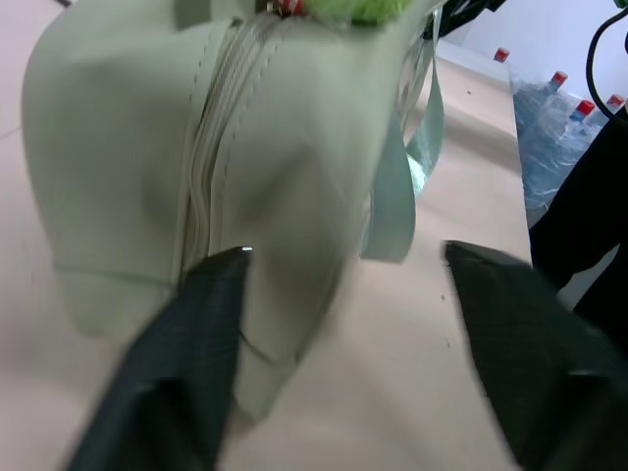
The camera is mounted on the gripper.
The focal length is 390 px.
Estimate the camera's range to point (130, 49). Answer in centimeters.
9.3 centimeters from the camera.
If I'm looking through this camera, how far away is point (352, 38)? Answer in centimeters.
It's about 9.6 centimeters away.
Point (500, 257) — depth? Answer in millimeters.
The camera is 81 millimeters from point (500, 257).
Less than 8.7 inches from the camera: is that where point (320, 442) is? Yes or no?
yes
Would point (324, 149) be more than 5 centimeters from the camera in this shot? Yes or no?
yes
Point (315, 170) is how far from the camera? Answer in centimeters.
8.8 centimeters or so.
